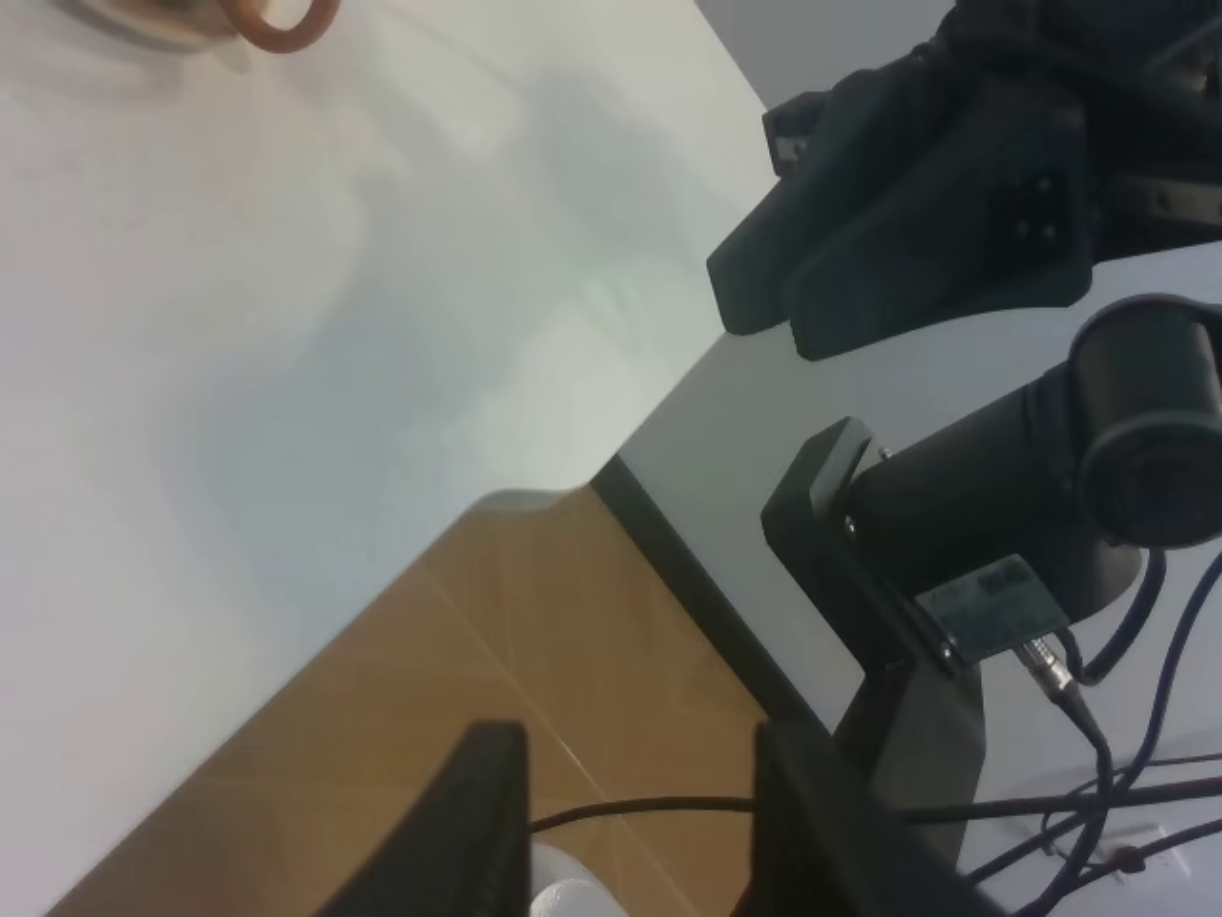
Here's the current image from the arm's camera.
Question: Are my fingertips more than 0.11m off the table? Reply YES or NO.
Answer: YES

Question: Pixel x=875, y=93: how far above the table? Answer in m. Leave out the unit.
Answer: 0.157

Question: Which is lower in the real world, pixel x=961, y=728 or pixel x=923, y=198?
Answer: pixel x=961, y=728

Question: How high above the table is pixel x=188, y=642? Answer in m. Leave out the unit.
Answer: 0.000

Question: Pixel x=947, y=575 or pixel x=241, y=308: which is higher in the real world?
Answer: pixel x=947, y=575

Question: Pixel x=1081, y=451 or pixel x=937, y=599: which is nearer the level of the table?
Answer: pixel x=937, y=599

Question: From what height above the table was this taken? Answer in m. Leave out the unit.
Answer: 0.266

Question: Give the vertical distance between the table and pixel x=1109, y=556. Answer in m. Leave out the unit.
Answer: 0.121

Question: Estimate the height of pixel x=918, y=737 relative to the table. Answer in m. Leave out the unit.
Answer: 0.059

